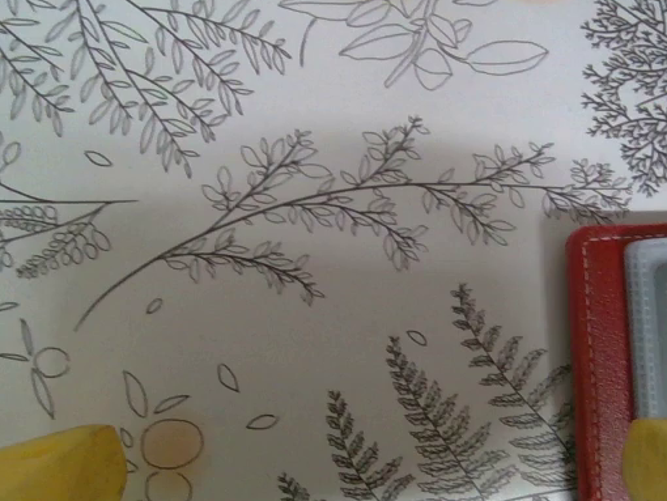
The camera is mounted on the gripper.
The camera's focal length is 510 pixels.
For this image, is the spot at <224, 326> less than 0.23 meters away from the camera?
yes
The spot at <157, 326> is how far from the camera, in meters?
0.112 meters
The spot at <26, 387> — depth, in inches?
4.3 inches
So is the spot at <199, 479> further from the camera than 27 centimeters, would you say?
no
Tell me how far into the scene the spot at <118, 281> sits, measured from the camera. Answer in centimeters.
11.2 centimeters
